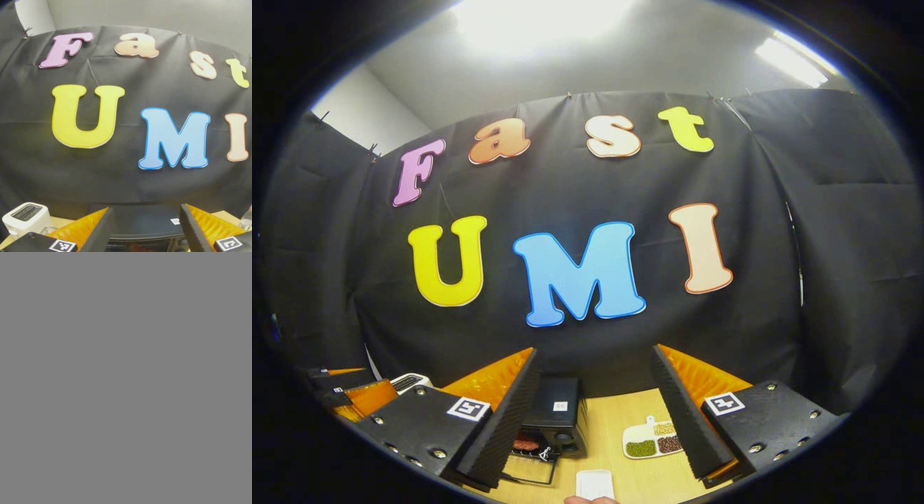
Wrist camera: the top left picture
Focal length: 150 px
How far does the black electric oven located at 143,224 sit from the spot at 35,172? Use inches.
22.8 inches.
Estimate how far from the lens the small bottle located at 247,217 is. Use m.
0.322 metres.
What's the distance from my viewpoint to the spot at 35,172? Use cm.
61.6 centimetres.
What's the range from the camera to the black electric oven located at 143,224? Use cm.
36.8 centimetres.
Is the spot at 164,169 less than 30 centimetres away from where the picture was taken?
No.
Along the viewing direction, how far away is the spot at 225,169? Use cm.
63.8 centimetres.
